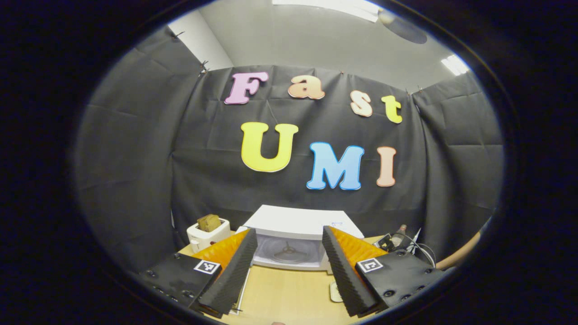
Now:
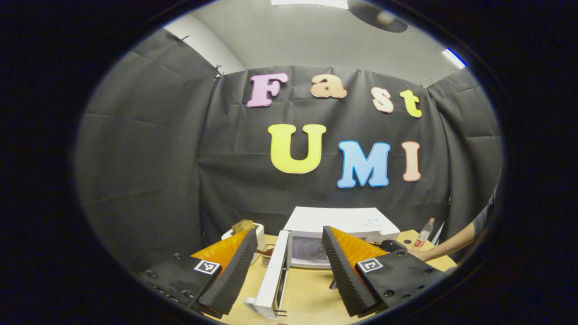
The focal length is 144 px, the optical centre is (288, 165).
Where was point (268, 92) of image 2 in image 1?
[246, 90]
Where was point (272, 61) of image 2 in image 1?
[261, 60]
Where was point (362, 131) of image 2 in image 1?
[336, 133]
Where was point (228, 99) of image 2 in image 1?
[208, 94]
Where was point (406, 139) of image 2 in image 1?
[382, 144]
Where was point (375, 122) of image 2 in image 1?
[351, 125]
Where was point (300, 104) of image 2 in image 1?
[276, 103]
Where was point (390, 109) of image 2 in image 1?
[368, 113]
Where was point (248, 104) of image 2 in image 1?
[226, 101]
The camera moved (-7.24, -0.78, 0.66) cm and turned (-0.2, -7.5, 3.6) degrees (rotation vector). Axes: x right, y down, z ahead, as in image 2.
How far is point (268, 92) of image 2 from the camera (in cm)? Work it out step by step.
Match in image 1: (246, 90)
Lens distortion: too large to triangulate
Depth ≈ 91.1 cm
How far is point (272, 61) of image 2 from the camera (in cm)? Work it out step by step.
Match in image 1: (261, 60)
Lens distortion: too large to triangulate
Depth ≈ 172.2 cm
